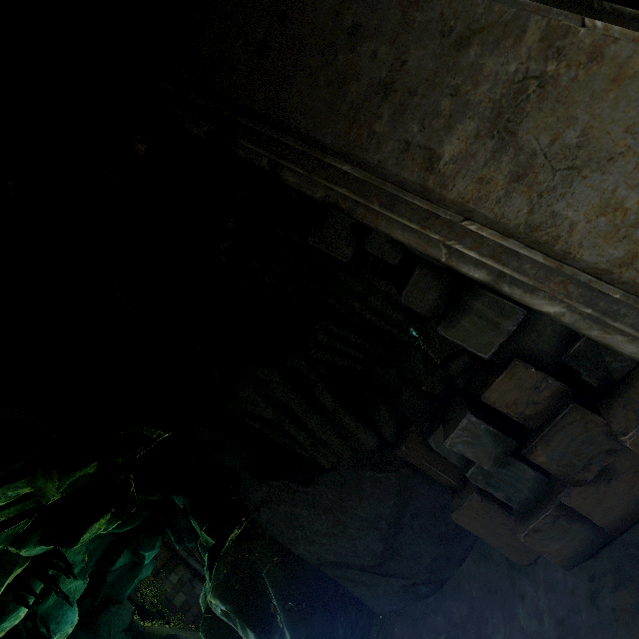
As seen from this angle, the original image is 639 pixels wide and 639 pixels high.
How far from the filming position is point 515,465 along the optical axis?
7.52 feet

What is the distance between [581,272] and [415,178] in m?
0.58

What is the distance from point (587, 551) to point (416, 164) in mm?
2750

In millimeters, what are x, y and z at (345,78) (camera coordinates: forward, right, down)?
(1021, 85, -771)

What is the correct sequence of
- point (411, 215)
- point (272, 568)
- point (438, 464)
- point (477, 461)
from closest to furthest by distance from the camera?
1. point (411, 215)
2. point (477, 461)
3. point (438, 464)
4. point (272, 568)

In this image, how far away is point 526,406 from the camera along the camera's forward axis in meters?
2.03

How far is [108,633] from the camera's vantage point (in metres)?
18.9

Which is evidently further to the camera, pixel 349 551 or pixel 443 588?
pixel 349 551

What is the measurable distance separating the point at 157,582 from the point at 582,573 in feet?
117

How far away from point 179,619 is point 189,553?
15.0 feet

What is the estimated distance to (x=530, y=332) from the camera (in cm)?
197

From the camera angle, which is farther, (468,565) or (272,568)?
(272,568)

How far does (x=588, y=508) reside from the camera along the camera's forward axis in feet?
6.58

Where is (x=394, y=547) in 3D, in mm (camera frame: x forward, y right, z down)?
(3588, 847, 2562)

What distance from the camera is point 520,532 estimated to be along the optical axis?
2293 mm

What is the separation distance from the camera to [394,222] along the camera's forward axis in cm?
124

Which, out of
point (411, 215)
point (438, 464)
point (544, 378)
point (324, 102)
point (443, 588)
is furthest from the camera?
point (443, 588)

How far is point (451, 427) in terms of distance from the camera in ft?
7.32

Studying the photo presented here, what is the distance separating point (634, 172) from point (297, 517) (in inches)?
177

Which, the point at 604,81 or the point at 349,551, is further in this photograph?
the point at 349,551

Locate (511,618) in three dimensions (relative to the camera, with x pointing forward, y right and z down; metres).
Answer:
(2.60, 1.57, 2.43)

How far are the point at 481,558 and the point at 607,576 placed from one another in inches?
49.6

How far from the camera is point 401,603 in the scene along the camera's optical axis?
12.8 ft
